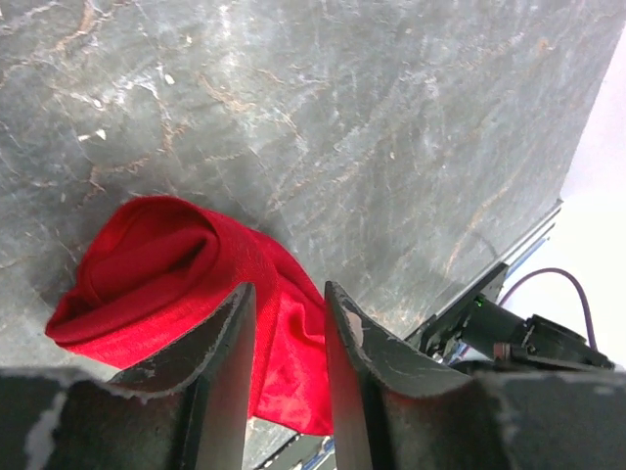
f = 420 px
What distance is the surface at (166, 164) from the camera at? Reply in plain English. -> Roughly 164 millimeters.
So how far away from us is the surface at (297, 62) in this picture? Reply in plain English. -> It's roughly 190 millimeters from the lens.
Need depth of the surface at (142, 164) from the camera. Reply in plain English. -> Around 157 millimeters.
